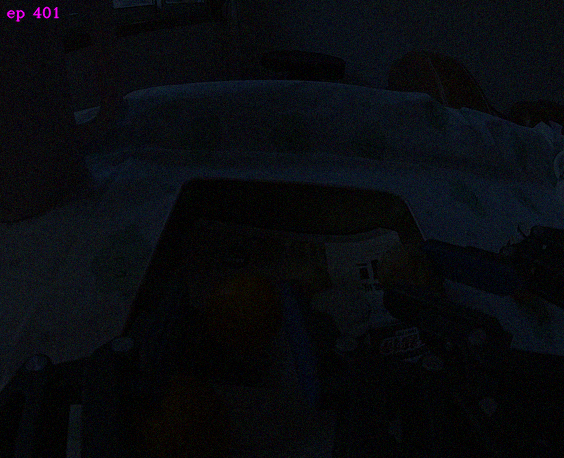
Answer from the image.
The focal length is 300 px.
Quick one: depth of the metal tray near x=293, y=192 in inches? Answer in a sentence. The camera is 7.6 in from the metal tray near x=293, y=192.
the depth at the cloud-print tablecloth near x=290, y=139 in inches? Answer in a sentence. The cloud-print tablecloth near x=290, y=139 sits about 12.2 in away.
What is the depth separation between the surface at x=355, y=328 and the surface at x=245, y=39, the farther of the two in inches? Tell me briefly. by 69.3 in
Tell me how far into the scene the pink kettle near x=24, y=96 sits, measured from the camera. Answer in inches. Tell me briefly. Estimated at 6.1 in.
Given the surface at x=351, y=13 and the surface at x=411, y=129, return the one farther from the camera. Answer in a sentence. The surface at x=351, y=13 lies farther out.
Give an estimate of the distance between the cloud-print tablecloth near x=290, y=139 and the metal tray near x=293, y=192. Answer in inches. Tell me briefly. 5.5 in or so.
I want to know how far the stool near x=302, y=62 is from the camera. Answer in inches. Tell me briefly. Maybe 66.9 in.
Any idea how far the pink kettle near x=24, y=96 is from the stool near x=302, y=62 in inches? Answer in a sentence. It's about 73.2 in.
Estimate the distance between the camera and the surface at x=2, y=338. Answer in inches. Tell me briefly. About 4.3 in from the camera.
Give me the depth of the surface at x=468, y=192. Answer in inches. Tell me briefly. About 11.6 in from the camera.
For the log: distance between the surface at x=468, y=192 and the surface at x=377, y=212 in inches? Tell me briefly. Around 7.2 in.
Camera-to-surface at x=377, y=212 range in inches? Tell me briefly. 7.8 in, roughly.
